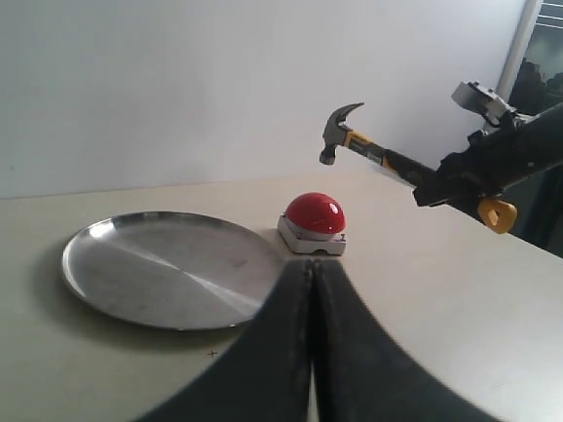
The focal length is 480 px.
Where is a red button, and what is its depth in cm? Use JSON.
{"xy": [317, 212], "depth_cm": 68.9}
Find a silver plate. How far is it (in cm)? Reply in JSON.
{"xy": [161, 270], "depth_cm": 56.4}
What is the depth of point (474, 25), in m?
1.26
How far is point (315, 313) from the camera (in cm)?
9.7
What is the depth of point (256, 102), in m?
0.89
